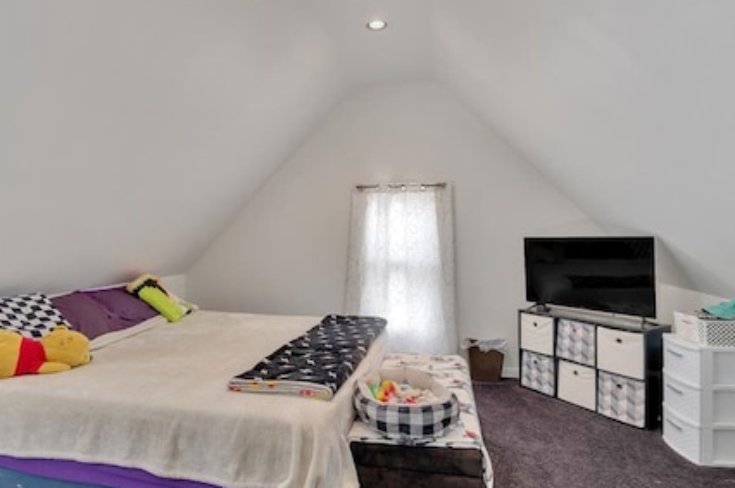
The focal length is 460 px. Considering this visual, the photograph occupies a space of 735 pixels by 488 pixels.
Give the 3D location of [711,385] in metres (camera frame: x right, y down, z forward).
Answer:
(1.87, 0.77, 2.70)

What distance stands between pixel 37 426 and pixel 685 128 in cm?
297

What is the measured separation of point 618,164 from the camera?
271 centimetres

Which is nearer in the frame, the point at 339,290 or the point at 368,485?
the point at 368,485

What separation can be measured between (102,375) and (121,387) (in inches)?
10.4

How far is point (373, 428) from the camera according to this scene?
2006mm

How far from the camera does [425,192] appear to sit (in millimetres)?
4292

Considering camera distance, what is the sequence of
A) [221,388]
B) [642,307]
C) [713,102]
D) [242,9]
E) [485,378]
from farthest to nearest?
[485,378], [642,307], [242,9], [221,388], [713,102]

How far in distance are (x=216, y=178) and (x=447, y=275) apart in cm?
216

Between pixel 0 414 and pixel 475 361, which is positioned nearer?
pixel 0 414

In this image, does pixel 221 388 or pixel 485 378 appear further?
pixel 485 378

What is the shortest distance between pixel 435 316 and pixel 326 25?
2573mm

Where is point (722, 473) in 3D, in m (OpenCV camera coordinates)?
(1.85, 1.21, 2.62)

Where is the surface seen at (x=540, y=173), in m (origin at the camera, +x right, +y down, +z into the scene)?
(1.48, -0.61, 4.13)

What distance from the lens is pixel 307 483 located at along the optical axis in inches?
65.3

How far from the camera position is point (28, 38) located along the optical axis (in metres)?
1.68

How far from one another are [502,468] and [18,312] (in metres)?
2.87

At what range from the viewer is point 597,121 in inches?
97.3

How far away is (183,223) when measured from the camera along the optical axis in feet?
12.8

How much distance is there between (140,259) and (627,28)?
3643mm

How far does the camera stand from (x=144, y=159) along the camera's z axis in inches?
109

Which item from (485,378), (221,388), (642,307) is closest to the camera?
(221,388)

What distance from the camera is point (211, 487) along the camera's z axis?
5.76 feet
